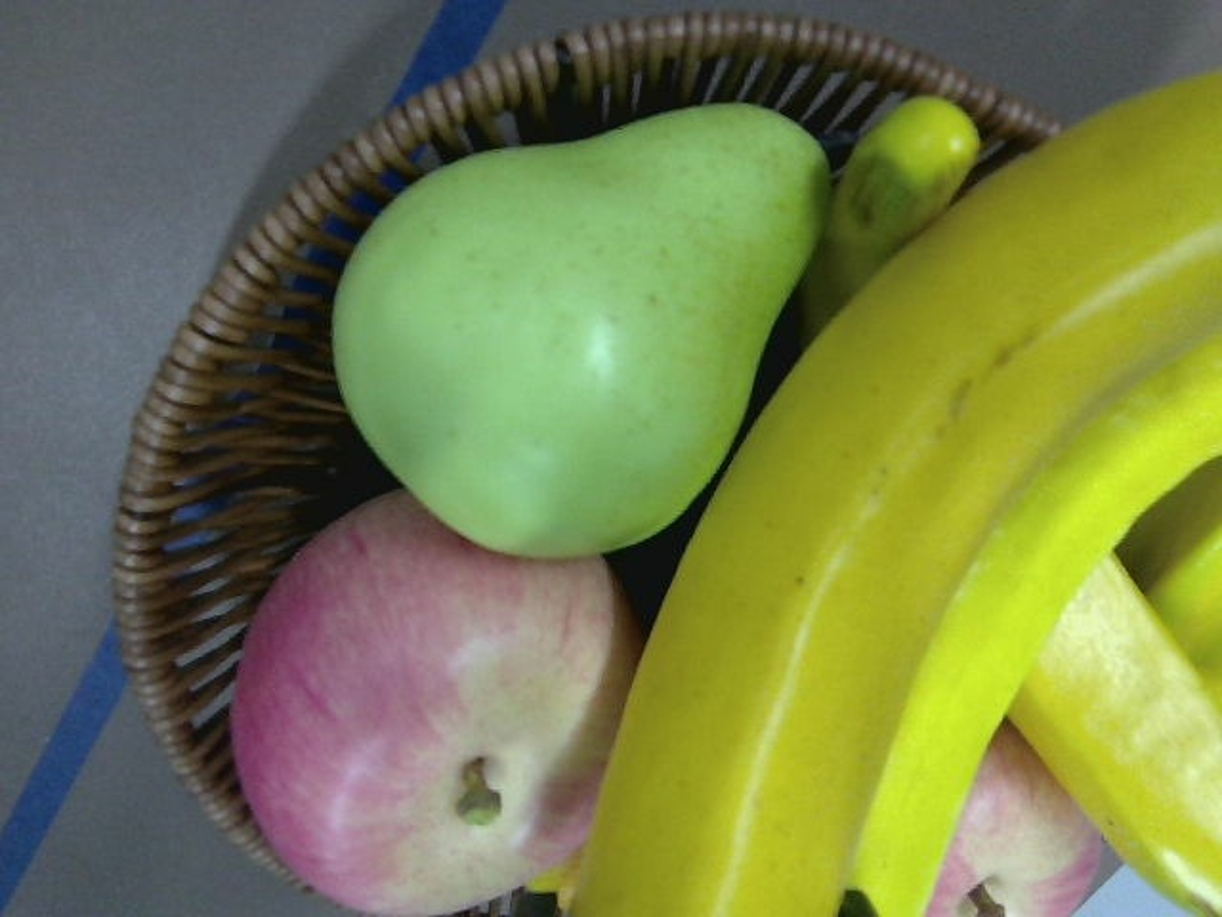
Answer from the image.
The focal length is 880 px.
The depth of the banana at (1016, 386) is 0.11 m.
The green pear measures 0.06 m across.
For the green pear versus the wicker basket, closer to the camera is the green pear.
The distance from the banana at (1016, 386) to the wicker basket at (249, 457) is 0.14 m.
